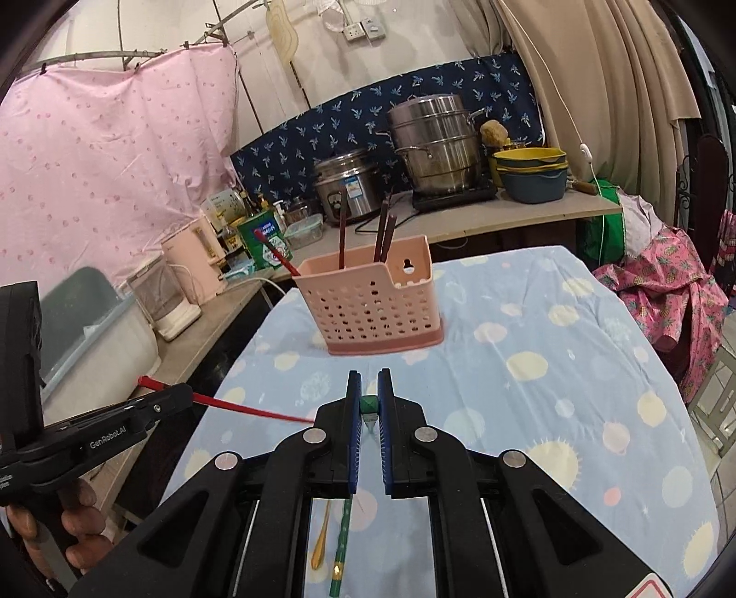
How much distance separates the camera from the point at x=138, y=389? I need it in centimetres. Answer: Around 47.2 centimetres.
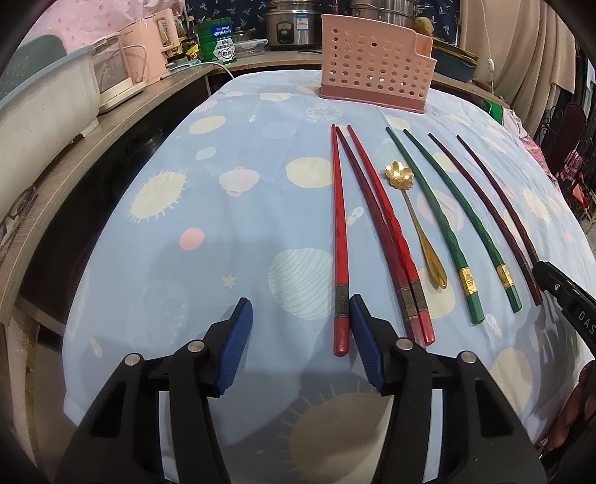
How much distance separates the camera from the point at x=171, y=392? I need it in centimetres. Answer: Around 5.0 centimetres.
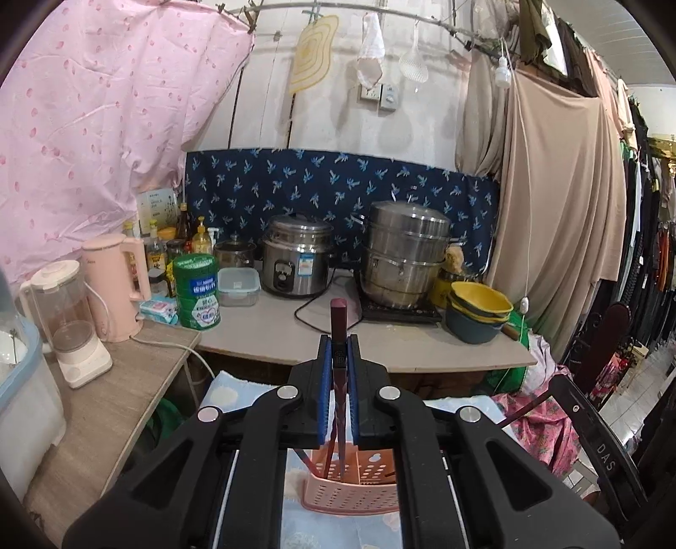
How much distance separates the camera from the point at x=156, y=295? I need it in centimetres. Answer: Around 67.3 centimetres.
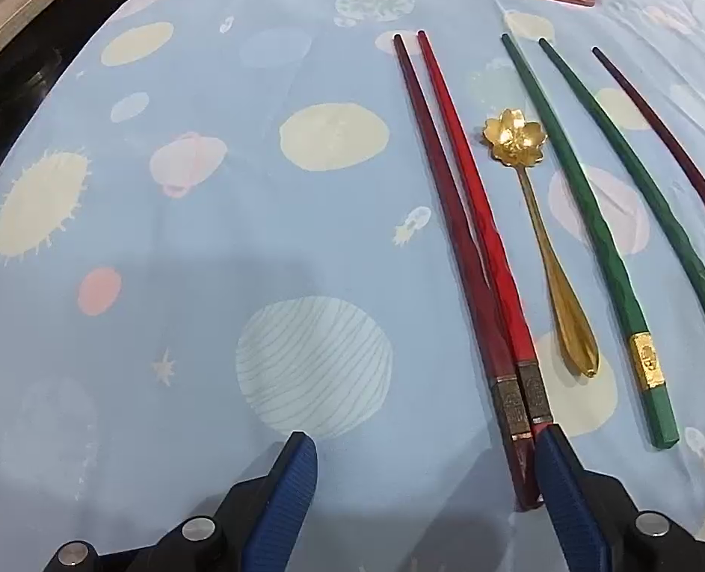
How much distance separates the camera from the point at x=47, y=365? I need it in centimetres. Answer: Around 14.2 centimetres.
